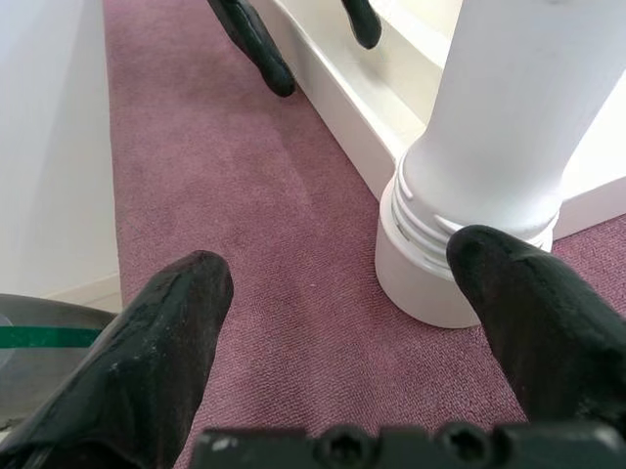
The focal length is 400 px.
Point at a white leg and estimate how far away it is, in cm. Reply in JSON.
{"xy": [533, 67], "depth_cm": 8.1}
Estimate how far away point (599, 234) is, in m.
0.178
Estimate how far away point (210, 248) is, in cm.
20.2
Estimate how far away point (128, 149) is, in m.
0.261
